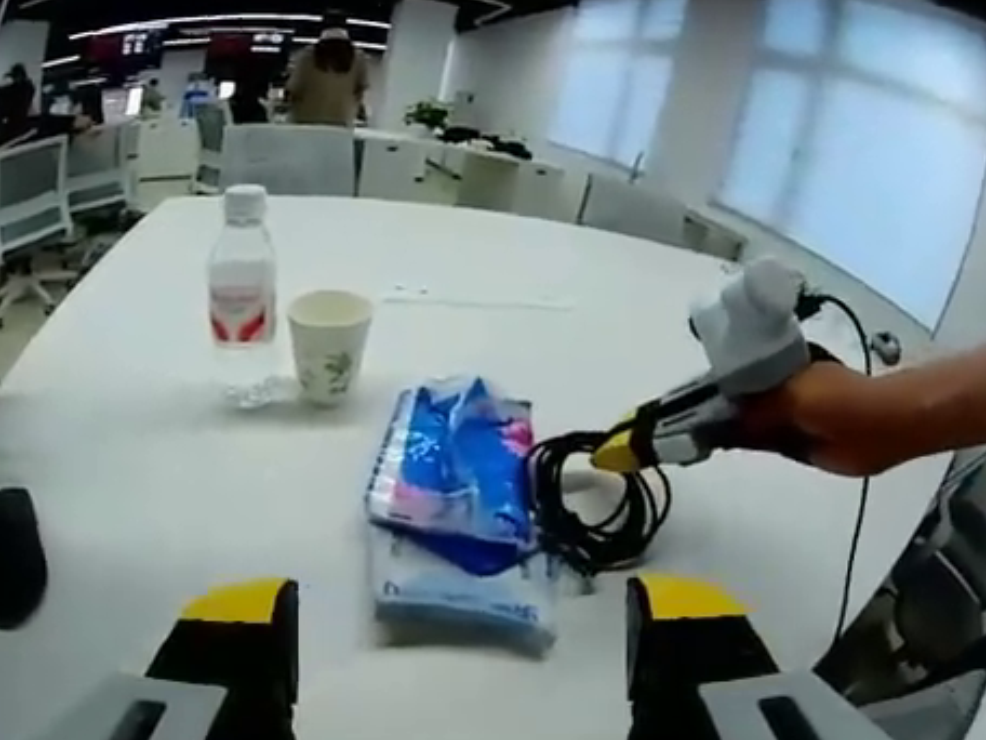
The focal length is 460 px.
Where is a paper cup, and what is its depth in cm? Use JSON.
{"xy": [327, 342], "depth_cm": 33.4}
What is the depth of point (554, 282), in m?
0.767
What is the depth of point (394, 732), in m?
0.173
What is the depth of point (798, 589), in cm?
28.2
